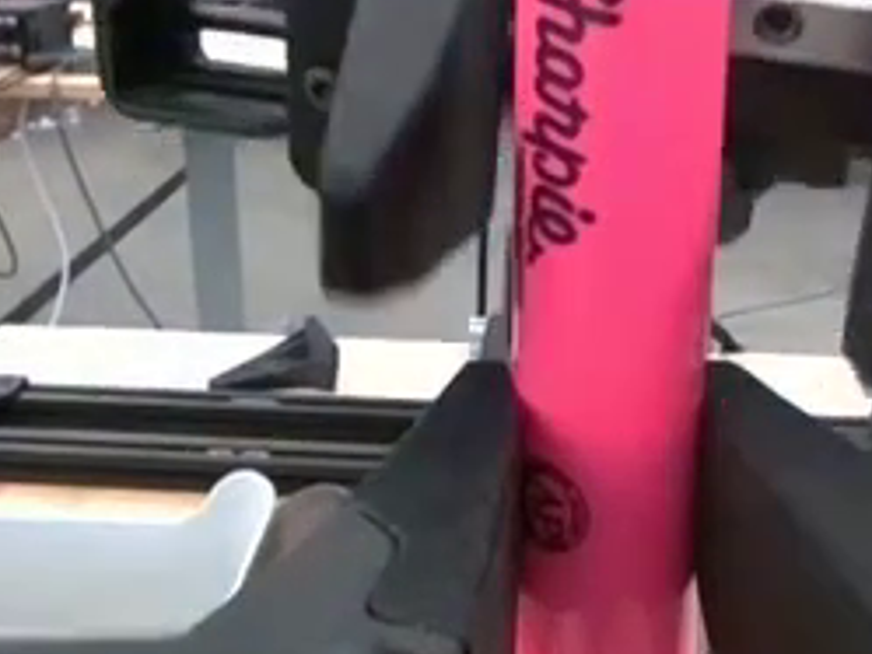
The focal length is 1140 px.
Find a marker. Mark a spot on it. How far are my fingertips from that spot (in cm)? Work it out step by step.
Where the fingertips would meet: pixel (611, 425), depth ~ 11.0 cm
Marker: pixel (611, 183), depth ~ 8.9 cm
Ahead = object depth - fingertip depth = 8.9 - 11.0 = -2.1 cm
Right of the fingertips ~ -0.2 cm
Down from the fingertips ~ -2.2 cm
Total distance = sqrt(ahead**2 + right**2 + down**2) = sqrt((-2.1)**2 + (-0.2)**2 + (-2.2)**2) = 3.0 cm
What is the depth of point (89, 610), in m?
0.471
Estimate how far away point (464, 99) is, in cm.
11.1
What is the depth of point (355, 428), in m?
0.622
